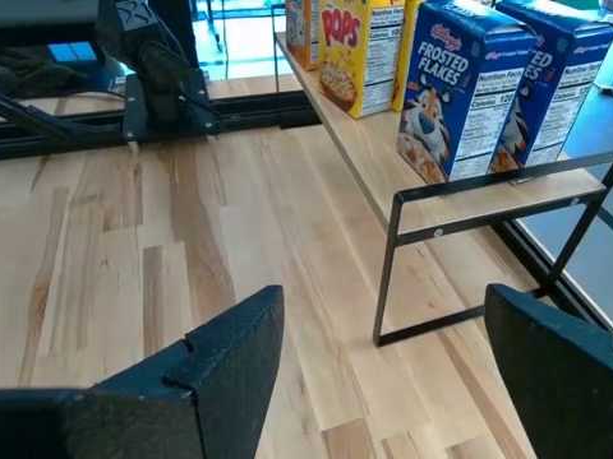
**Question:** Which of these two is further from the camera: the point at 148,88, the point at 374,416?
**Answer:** the point at 148,88

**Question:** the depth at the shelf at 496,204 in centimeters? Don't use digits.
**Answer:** thirty-one centimetres

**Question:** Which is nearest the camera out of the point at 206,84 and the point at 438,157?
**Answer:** the point at 438,157

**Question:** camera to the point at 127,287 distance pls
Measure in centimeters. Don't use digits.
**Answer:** forty-five centimetres

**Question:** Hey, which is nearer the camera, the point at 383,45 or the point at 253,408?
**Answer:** the point at 253,408

